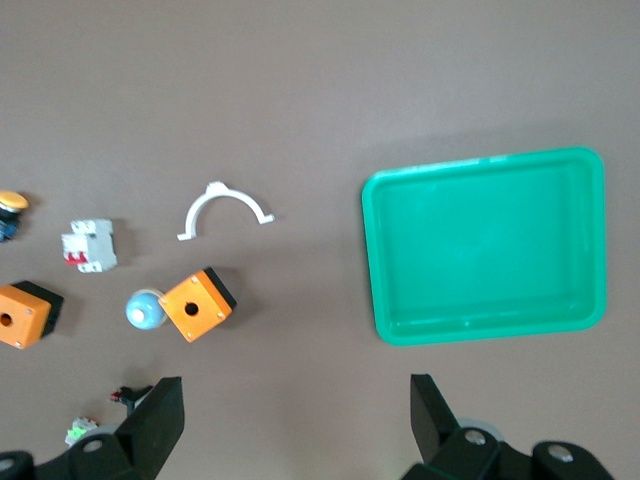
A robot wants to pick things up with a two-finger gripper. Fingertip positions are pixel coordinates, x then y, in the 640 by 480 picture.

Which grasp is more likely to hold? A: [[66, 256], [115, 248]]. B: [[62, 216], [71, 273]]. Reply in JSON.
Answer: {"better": "A", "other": "misses"}

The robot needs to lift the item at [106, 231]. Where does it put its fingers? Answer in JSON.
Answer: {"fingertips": [[79, 218], [99, 273]]}

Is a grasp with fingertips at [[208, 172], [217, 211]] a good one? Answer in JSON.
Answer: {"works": true}

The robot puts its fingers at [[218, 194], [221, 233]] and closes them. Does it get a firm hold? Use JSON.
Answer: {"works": false, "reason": "finger_hits_object"}

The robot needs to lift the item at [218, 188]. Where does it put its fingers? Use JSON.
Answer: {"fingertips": [[214, 176], [220, 202]]}

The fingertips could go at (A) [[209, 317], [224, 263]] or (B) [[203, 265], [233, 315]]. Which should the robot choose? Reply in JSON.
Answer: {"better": "B", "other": "finger_hits_object"}

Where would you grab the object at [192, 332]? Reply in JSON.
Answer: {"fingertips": [[190, 272], [235, 311]]}

